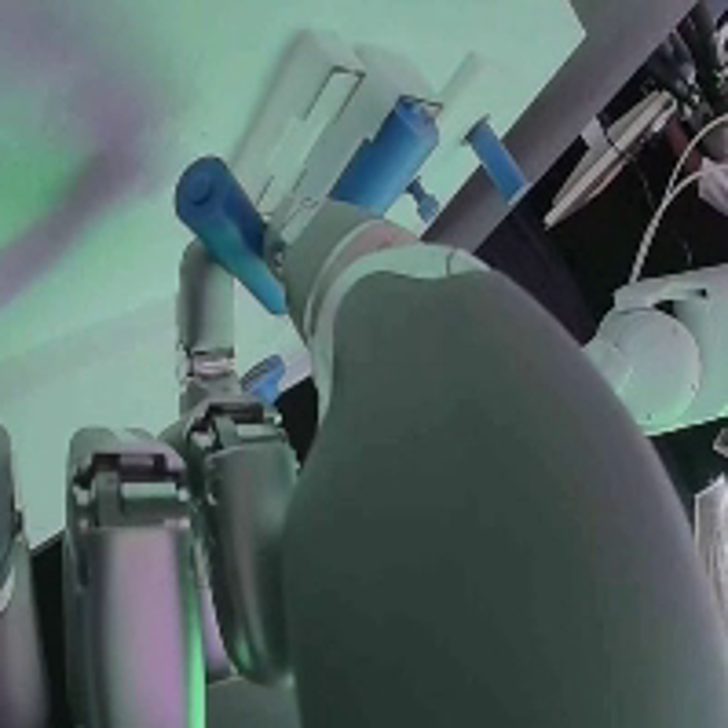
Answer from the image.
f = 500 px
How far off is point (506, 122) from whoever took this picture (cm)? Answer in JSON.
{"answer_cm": 33.0}
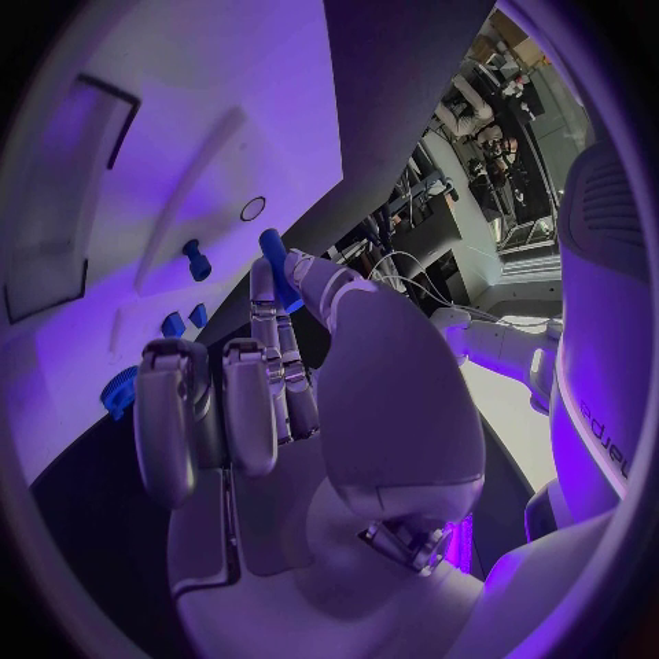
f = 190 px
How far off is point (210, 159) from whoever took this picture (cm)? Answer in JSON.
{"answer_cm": 6.6}
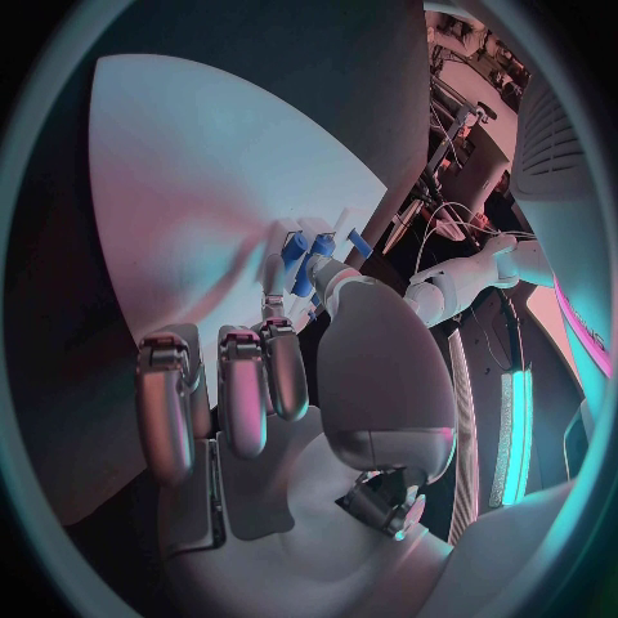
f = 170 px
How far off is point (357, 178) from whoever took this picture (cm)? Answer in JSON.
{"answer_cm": 18.0}
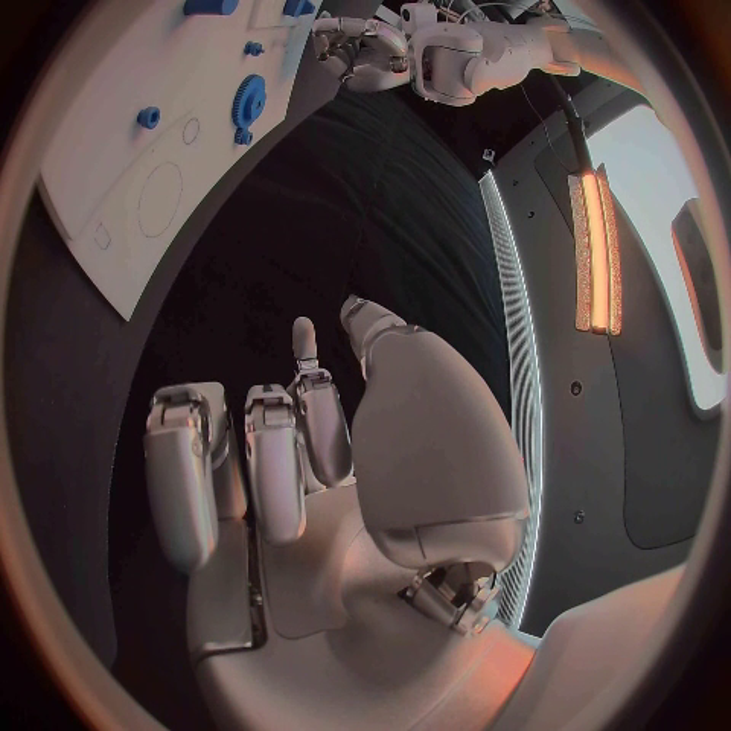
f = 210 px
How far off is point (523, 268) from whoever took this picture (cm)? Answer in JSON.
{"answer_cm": 170.8}
